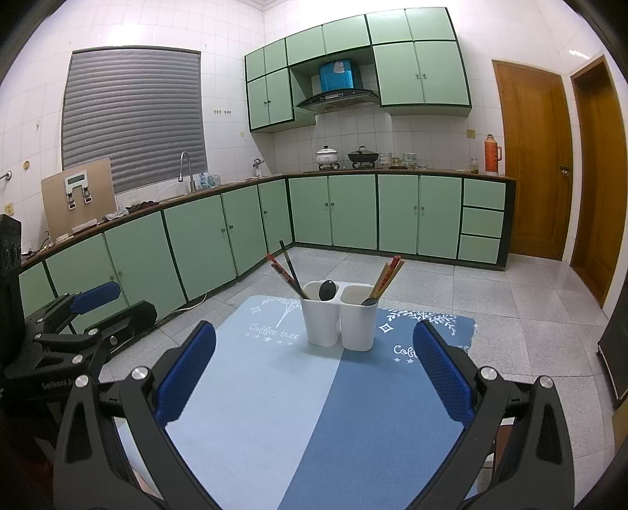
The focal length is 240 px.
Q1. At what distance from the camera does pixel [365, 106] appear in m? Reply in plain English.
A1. Depth: 2.164 m.

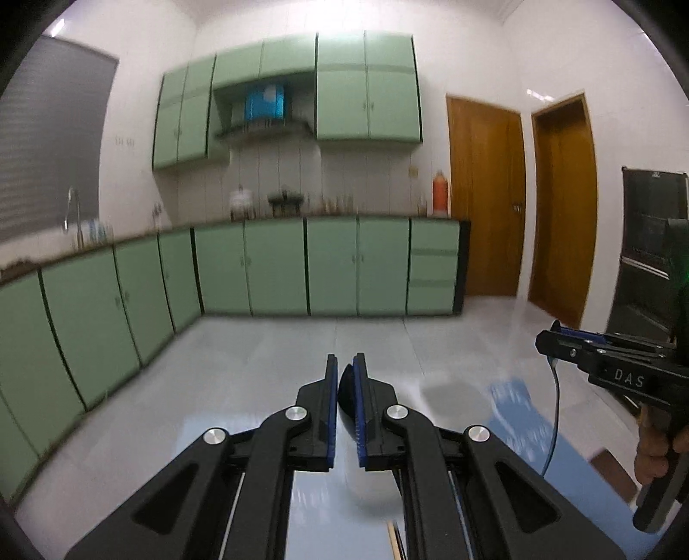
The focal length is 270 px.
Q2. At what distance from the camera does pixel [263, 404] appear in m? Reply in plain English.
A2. Depth: 1.093 m.

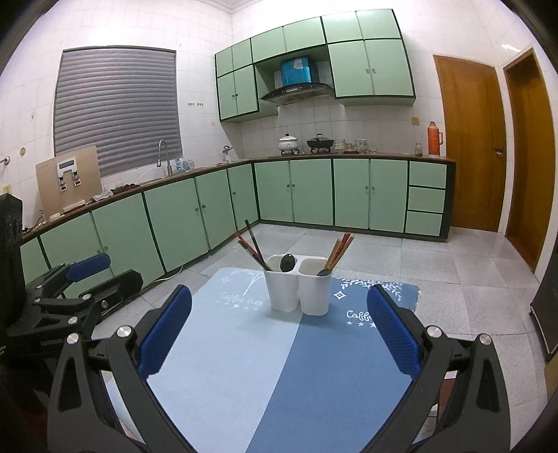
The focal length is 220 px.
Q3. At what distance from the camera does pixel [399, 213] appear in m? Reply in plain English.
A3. Depth: 1.786 m.

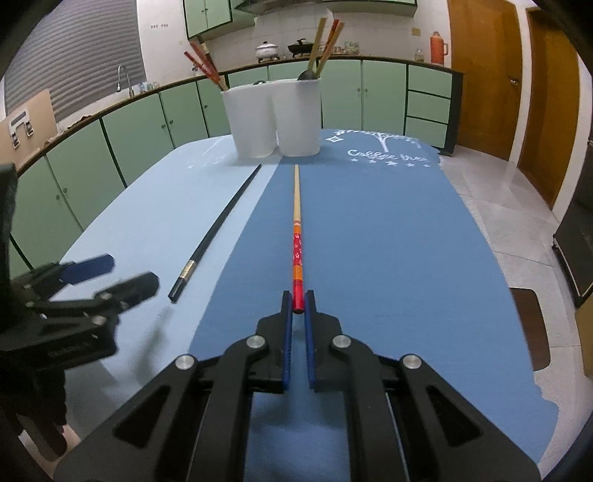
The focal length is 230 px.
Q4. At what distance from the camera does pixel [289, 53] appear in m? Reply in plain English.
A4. Depth: 1.776 m.

